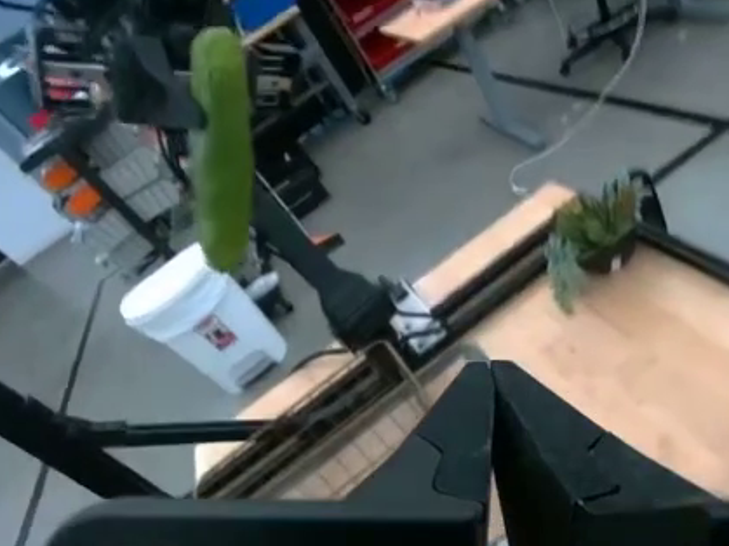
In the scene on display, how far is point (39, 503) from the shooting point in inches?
111.49

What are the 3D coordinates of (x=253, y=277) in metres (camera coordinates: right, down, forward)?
(-0.545, 0.024, 2.896)

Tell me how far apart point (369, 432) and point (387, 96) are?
13.354ft

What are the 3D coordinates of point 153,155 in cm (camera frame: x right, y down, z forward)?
(-89.6, -50.4, 255.0)

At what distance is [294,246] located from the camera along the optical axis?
74.0 cm

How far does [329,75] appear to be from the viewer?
4.227 metres

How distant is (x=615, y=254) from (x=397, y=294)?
33.8 cm

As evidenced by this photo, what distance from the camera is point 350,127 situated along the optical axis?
14.819 ft

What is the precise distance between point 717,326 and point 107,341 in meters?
3.871

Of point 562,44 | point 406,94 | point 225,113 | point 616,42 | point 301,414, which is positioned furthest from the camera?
point 406,94

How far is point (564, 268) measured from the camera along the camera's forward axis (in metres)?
0.701

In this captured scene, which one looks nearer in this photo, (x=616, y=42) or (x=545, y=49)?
(x=616, y=42)

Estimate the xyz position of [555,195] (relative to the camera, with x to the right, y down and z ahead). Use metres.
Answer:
(0.311, -0.126, 0.884)

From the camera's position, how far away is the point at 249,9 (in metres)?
3.908

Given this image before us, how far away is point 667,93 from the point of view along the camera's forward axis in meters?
2.447

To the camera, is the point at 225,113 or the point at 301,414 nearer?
the point at 225,113

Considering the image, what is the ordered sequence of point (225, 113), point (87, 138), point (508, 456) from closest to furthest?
point (508, 456), point (225, 113), point (87, 138)

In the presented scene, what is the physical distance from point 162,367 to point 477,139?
6.993 ft

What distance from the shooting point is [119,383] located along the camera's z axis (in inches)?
129.00

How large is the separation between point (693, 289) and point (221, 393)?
2.305 m

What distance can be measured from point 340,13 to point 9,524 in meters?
3.574

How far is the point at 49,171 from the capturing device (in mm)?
2415
